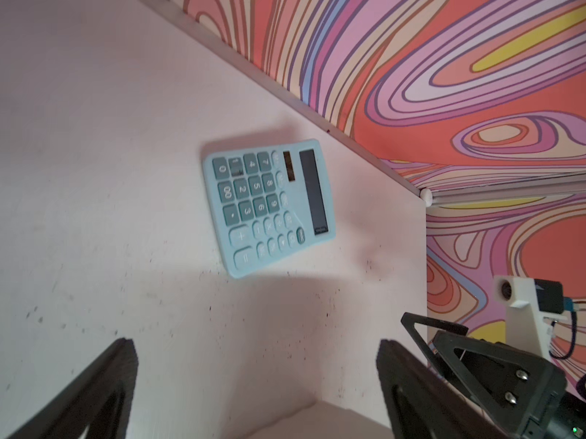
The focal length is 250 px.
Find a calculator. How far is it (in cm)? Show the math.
Pixel: (269, 194)
Edges: (259, 147), (283, 257)
Size in pixels = √((283 − 259)² + (257 − 147)²) = 113 px
Actual size ≈ 11.6 cm
Depth = focal length × actual size ÷ size in pixels = 250 × 11.6 ÷ 113 = 25.7 cm
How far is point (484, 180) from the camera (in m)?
0.60
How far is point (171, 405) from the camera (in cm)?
20.8
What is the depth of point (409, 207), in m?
0.59
